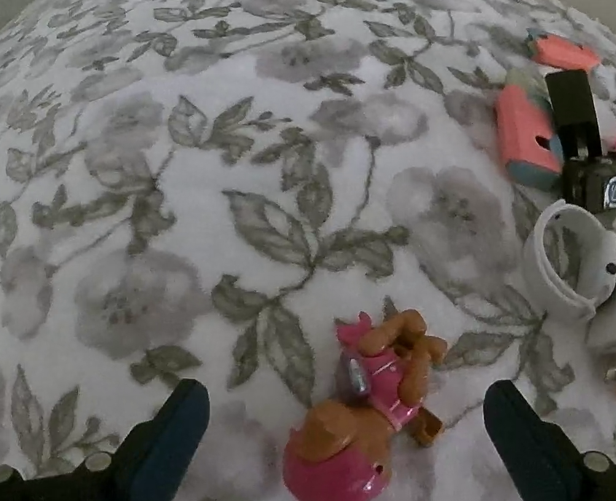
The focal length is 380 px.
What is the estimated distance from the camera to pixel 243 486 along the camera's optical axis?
0.13 m

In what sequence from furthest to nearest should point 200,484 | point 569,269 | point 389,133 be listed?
point 389,133, point 569,269, point 200,484

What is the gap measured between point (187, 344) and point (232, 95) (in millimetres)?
157

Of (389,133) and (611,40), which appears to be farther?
(611,40)

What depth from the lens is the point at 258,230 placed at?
7.19 inches

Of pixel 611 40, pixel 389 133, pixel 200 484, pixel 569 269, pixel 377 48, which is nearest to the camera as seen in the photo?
pixel 200 484

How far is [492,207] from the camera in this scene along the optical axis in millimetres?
184

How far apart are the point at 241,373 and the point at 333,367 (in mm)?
39

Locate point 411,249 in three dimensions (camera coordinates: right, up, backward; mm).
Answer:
(49, 1, -175)

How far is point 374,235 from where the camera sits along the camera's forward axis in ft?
0.59

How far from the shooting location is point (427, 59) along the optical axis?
239 millimetres

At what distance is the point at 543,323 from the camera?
0.508ft

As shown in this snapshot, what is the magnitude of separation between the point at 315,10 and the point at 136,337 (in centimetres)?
28.3

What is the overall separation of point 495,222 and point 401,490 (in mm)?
139

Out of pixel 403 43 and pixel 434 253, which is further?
pixel 403 43

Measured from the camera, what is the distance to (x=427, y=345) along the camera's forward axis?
0.13m

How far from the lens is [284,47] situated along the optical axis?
0.814 feet

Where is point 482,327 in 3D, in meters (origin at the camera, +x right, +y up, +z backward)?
(0.079, -0.034, -0.156)

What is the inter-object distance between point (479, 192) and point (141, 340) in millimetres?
188

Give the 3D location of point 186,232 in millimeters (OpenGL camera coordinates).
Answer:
(-62, 10, -184)

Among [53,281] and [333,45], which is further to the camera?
[333,45]

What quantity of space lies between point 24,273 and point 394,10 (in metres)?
0.34

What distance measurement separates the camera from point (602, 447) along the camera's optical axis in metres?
0.12
